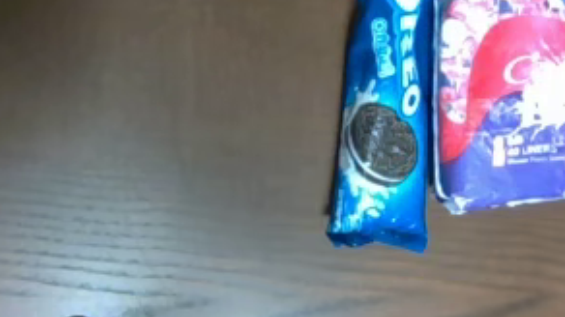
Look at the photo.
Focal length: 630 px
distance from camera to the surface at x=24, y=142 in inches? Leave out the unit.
13.4
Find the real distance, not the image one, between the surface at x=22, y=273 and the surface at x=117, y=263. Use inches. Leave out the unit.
1.8
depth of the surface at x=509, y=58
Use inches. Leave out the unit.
12.4
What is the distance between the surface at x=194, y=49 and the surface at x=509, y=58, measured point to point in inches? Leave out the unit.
6.6
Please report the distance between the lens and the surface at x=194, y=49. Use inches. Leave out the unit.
13.6
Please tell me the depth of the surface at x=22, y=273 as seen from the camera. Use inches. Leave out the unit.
13.7
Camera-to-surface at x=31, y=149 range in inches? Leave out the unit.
13.4
